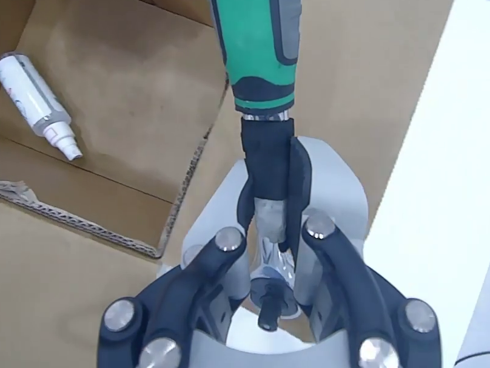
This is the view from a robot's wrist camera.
* **the bottle major axis length (cm):** 14.1
* **the bottle observed depth (cm):** 31.0
